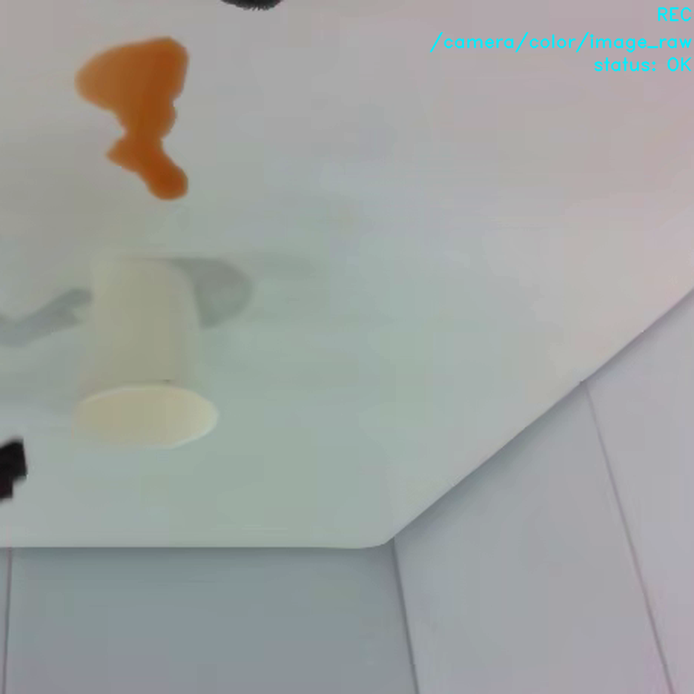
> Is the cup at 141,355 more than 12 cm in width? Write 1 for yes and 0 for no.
0
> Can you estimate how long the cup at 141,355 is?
Estimated 9.9 cm.
